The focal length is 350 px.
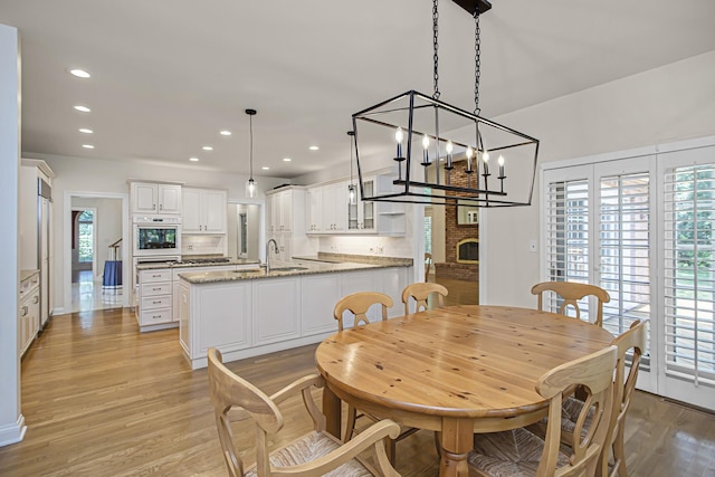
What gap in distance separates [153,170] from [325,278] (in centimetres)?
434

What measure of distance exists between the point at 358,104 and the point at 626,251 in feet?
9.25

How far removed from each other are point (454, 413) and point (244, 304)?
121 inches

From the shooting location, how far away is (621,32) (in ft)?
7.85

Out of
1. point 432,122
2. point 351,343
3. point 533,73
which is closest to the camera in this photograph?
point 351,343

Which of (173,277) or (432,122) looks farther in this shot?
(173,277)

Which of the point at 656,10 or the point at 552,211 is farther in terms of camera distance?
the point at 552,211

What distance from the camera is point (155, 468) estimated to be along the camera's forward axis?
6.66 ft

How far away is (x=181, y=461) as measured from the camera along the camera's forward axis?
82.4 inches

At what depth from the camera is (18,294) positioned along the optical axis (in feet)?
7.55

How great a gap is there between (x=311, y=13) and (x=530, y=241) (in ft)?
9.70

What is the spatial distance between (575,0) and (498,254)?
250cm

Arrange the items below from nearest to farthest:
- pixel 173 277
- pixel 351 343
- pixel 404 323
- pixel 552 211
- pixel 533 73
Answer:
1. pixel 351 343
2. pixel 404 323
3. pixel 533 73
4. pixel 552 211
5. pixel 173 277

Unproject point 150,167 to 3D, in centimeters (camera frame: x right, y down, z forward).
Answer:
(-382, -132, 653)

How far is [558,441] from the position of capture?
3.70 ft

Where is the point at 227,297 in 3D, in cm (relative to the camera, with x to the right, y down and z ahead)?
(-137, 62, 373)

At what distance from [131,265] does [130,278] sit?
331mm

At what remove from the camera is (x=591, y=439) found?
133 cm

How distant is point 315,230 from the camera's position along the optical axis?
682 cm

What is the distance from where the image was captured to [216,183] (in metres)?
7.28

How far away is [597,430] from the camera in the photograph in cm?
137

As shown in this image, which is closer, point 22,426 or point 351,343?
point 351,343

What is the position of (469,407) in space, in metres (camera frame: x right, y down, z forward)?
(0.38, 0.57, 1.20)
